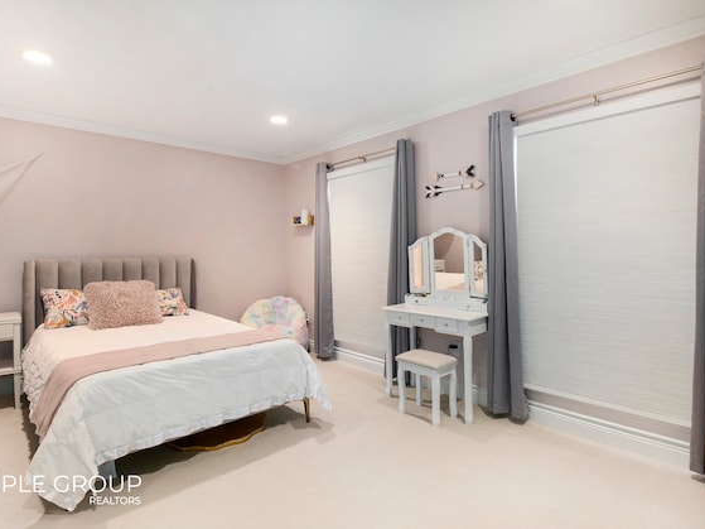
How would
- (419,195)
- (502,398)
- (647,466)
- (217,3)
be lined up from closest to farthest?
1. (217,3)
2. (647,466)
3. (502,398)
4. (419,195)

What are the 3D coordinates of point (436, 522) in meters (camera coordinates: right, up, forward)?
(0.39, -1.20, 1.88)

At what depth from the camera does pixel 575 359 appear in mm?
2797

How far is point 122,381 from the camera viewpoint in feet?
6.78

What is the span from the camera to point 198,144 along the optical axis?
4464 mm

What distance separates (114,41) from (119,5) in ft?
1.28

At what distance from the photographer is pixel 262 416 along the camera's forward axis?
304 centimetres

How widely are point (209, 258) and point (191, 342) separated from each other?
2.21 m

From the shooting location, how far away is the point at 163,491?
2.08 m

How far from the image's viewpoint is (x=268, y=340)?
9.09 feet

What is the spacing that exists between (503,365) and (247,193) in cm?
354

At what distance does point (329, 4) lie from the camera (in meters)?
2.05

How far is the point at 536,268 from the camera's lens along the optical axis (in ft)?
9.73

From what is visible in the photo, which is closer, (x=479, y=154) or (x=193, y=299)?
(x=479, y=154)

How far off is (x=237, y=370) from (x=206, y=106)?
2.29 m

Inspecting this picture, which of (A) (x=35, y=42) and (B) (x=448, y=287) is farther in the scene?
(B) (x=448, y=287)

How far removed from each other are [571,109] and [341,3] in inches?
69.5

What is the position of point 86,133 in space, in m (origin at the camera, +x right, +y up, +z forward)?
(-2.56, 1.26, 3.73)

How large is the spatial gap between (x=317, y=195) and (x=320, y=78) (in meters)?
1.88

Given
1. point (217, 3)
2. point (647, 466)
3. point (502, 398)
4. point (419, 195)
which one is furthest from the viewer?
point (419, 195)

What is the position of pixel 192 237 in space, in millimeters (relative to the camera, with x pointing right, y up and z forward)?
(-1836, 301, 4480)

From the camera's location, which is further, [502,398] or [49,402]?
[502,398]

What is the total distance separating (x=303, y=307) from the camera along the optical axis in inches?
201
